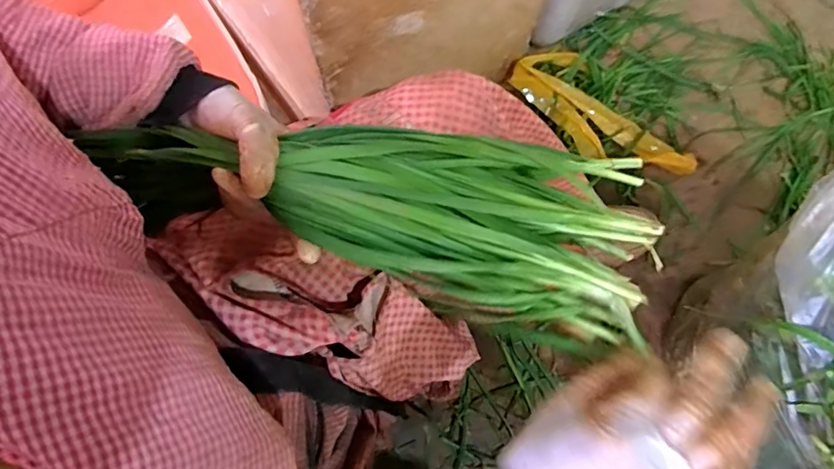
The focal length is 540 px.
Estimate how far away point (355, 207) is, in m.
0.318
